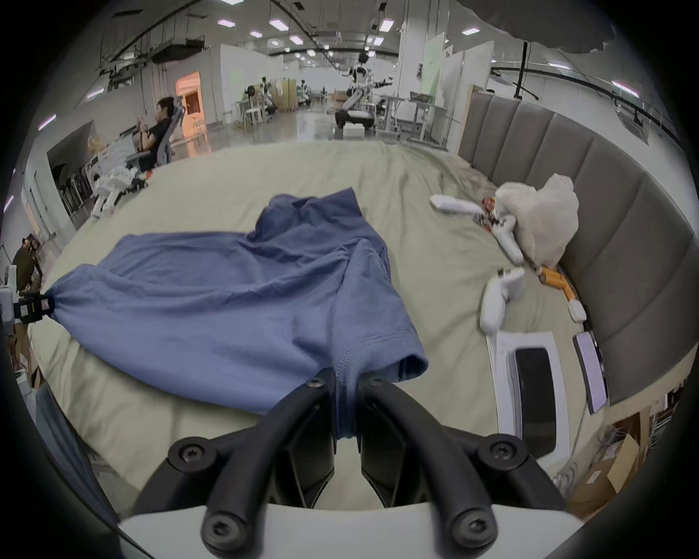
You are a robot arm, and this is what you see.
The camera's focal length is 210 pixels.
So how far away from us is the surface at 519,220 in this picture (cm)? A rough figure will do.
Approx. 33 cm
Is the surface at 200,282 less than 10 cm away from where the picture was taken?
No
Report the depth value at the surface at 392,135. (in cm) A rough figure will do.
Approx. 295 cm
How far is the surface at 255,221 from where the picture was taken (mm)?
Approx. 346 mm
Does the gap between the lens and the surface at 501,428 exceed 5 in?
Yes
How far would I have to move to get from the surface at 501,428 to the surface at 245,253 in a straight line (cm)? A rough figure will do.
Approx. 40 cm
